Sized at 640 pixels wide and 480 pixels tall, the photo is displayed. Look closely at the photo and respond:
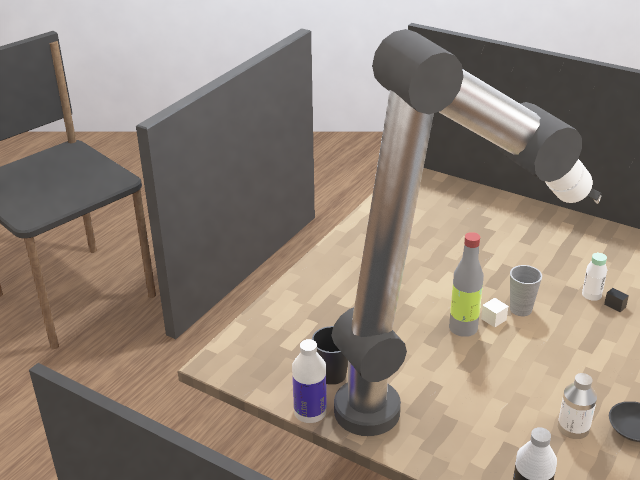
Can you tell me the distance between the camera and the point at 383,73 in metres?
1.320

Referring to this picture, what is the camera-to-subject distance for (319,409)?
64.86 inches

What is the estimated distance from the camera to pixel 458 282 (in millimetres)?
1788

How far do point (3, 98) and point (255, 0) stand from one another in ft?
4.289

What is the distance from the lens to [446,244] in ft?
6.994

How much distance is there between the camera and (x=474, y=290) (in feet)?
5.867

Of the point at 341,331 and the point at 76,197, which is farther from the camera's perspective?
the point at 76,197

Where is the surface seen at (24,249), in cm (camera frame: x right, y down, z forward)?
(-110.7, 3.6, 334.7)

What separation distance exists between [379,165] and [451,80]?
17.9cm

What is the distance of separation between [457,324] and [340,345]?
1.198ft

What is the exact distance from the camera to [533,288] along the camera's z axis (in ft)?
6.091

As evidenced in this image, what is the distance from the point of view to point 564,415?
5.270 ft

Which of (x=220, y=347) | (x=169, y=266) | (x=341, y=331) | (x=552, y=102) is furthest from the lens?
(x=169, y=266)

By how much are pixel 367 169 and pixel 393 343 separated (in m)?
2.325

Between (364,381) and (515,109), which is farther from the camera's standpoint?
(364,381)

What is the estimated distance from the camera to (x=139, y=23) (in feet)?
12.553

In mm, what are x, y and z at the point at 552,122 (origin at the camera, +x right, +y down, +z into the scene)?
(362, -183, 1393)
